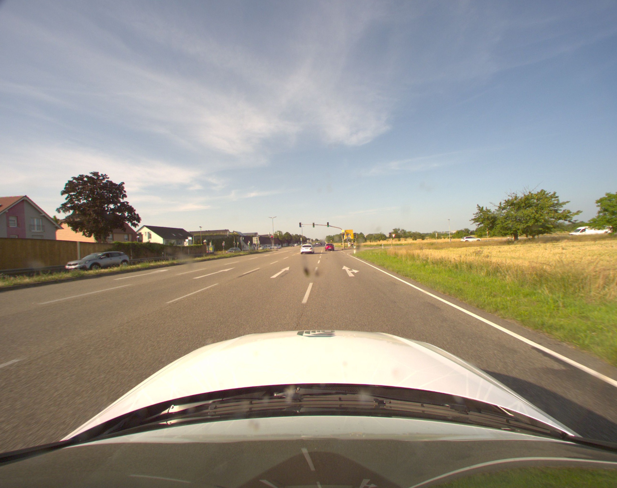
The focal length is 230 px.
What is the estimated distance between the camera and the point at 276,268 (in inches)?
571

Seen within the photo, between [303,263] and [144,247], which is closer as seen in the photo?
[303,263]

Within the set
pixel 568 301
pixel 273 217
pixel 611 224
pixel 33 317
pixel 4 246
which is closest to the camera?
pixel 568 301

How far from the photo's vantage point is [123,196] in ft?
104

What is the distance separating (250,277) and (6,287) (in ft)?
29.2

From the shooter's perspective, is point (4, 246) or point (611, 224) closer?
point (4, 246)

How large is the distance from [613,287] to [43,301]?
14.7 m

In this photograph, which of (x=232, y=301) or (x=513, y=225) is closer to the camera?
(x=232, y=301)

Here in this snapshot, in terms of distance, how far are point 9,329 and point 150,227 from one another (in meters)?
87.4

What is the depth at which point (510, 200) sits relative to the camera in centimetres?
2989

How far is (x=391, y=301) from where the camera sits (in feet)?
18.8

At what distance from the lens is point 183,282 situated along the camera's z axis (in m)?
9.72

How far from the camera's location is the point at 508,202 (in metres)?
30.3

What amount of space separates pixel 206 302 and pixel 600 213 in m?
52.0

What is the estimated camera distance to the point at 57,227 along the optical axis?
128 feet

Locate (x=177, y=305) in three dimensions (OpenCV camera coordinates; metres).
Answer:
(-3.52, 1.61, 6.00)

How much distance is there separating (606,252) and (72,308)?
74.0ft

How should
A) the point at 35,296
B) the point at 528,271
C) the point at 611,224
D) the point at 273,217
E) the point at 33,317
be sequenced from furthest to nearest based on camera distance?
the point at 273,217 > the point at 611,224 > the point at 35,296 > the point at 528,271 > the point at 33,317

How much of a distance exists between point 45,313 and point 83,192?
32.1m

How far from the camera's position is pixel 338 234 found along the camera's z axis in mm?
55731

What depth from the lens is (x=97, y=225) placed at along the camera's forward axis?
1133 inches

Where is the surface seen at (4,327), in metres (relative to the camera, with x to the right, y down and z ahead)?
(-6.14, 1.66, 4.60)

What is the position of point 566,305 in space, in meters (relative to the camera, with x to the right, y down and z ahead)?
(5.20, 1.26, 4.72)
